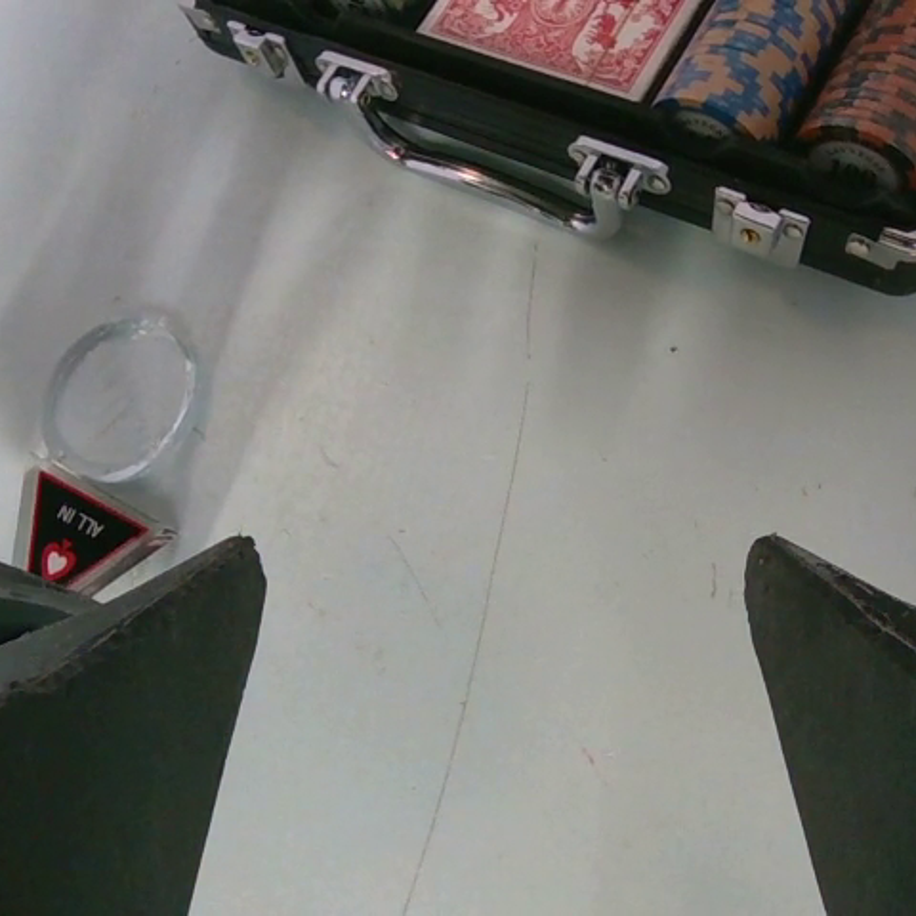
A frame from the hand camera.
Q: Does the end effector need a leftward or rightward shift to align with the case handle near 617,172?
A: right
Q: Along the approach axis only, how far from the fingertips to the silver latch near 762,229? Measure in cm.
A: 12 centimeters
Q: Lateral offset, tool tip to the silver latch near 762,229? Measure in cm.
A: 7 centimeters right
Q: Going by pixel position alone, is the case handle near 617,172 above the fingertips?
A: yes
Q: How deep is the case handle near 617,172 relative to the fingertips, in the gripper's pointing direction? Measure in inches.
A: 6 inches
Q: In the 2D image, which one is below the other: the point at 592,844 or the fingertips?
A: the point at 592,844
